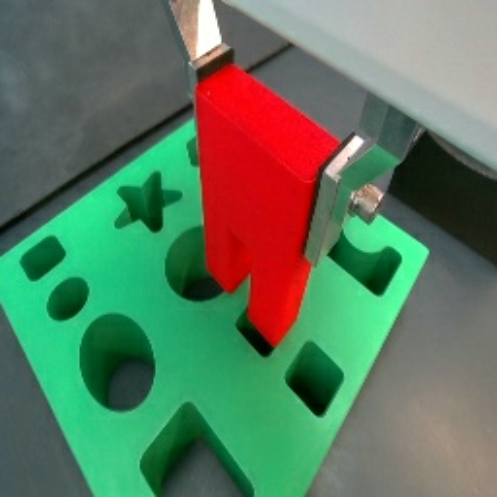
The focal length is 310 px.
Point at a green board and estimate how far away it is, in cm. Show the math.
Location: (119, 276)
Edges: (20, 244), (347, 411)
Span in the image = √((347 - 20)² + (411 - 244)²) = 367 px
Real span ≈ 24.1 cm
Depth = focal length · real span / span in the image = 310 · 24.1 / 367 = 20.4 cm
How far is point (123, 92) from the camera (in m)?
0.347
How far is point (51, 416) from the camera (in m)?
0.211
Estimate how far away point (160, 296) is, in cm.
20.2
